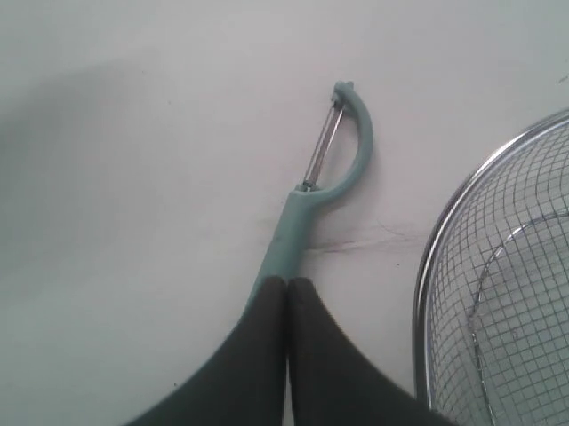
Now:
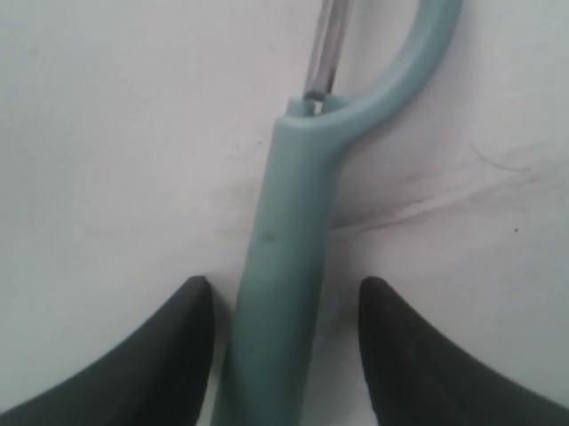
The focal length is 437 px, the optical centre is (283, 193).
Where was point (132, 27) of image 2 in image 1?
[238, 147]
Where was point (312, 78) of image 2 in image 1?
[308, 178]
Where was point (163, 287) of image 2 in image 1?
[223, 265]
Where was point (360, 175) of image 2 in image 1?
[325, 224]
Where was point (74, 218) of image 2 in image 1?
[191, 224]
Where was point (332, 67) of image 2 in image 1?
[318, 175]
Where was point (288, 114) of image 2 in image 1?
[295, 190]
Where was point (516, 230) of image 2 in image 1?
[397, 264]
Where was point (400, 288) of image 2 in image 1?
[338, 286]
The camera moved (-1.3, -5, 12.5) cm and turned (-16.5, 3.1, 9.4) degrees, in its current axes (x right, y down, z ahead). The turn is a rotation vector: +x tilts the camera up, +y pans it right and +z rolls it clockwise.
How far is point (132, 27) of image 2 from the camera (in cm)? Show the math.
Match in image 1: (238, 147)
Lens distortion: small
Without the rotation = (238, 147) rotated by (16.5, -3.1, -9.4) degrees = (191, 23)
Shift in x = 191 - 132 = 59 px
Pixels from centre = 191 - 283 = -92 px
Depth = (focal length * move right - pixels from centre * move ahead) / shift = (437 * (-1.3) - (-92) * 12.5) / 59 = (-568.1 - (-1150)) / 59 = 581.9 / 59 = 9.9 cm
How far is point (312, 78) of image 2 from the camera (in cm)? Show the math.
Match in image 1: (308, 178)
Lens distortion: small
Without the rotation = (308, 178) rotated by (16.5, -3.1, -9.4) degrees = (271, 46)
Shift in x = 271 - 312 = -41 px
Pixels from centre = 271 - 283 = -12 px
Depth = (focal length * move right - pixels from centre * move ahead) / shift = (437 * (-1.3) - (-12) * 12.5) / (-41) = (-568.1 - (-150)) / (-41) = -418.1 / (-41) = 10.2 cm
